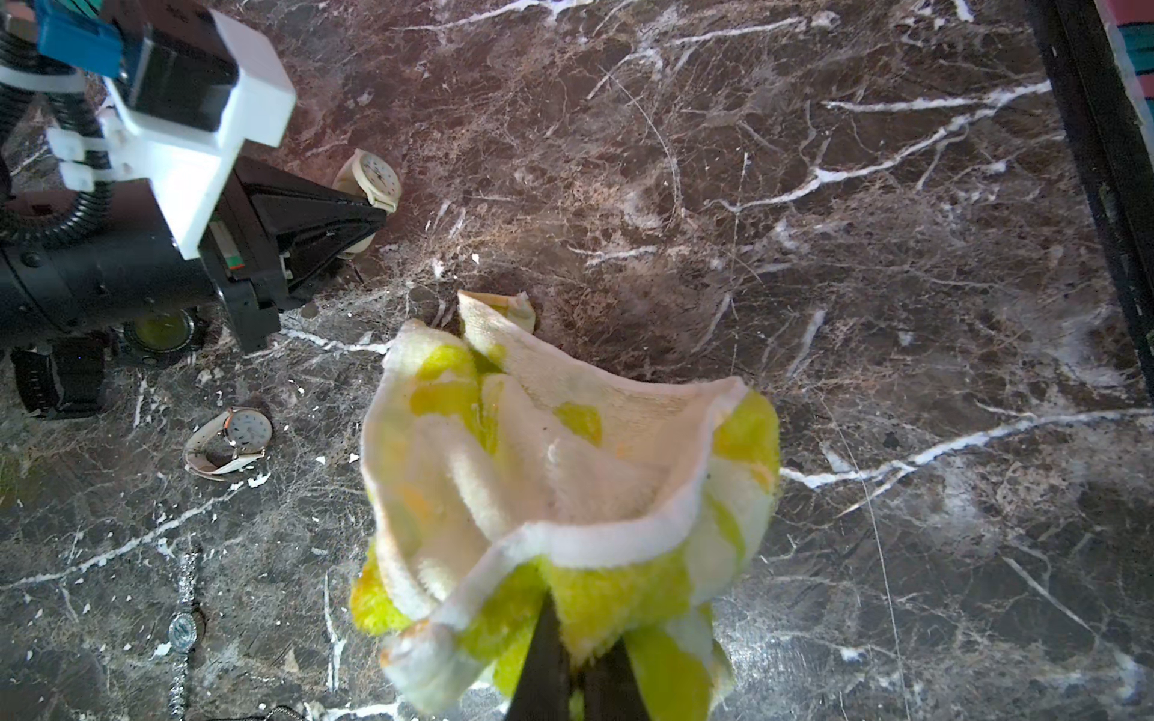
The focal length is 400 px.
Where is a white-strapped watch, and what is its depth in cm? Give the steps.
Position in the image: (242, 424)
Endpoints: (186, 465), (269, 420)
Size in the image = √((269 - 186)² + (465 - 420)²) = 94 px
Actual size ≈ 7.6 cm
Depth = focal length × actual size / size in the image = 400 × 7.6 / 94 = 32.3 cm
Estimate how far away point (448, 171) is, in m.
0.311
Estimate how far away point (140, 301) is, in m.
0.181
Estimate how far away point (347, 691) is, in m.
0.274
